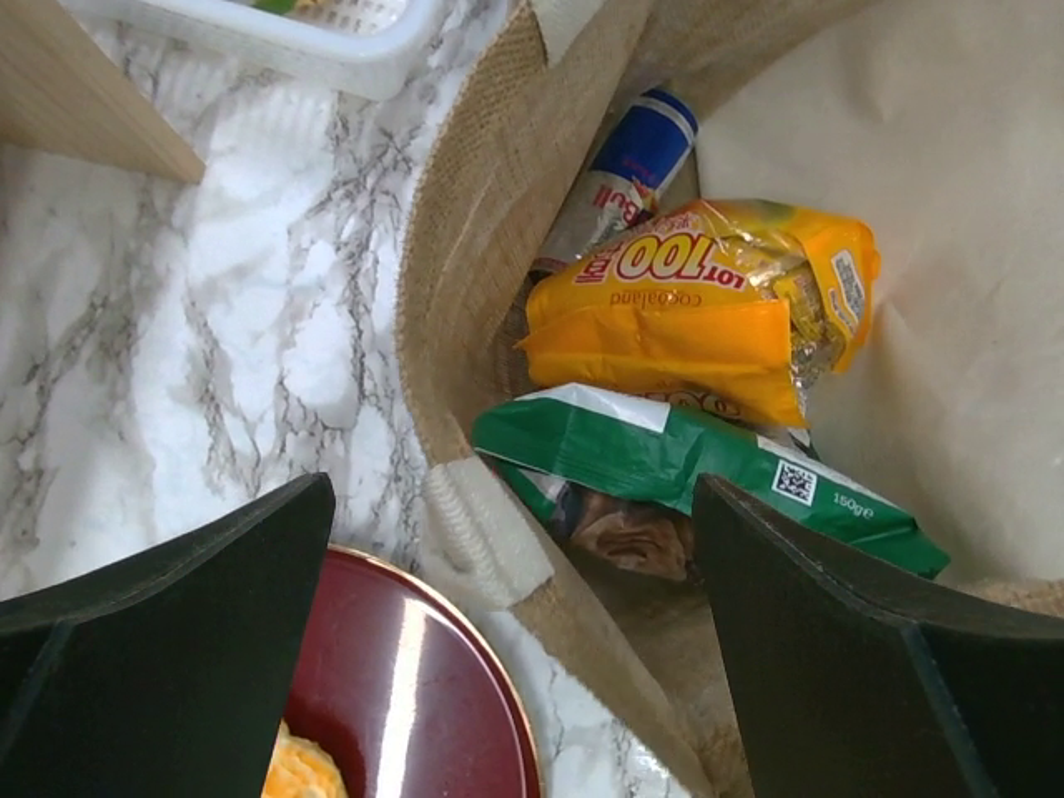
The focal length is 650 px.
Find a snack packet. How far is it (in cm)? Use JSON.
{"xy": [725, 303], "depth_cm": 27.3}
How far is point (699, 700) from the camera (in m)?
0.183
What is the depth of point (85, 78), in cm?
31.6
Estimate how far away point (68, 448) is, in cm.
39.1
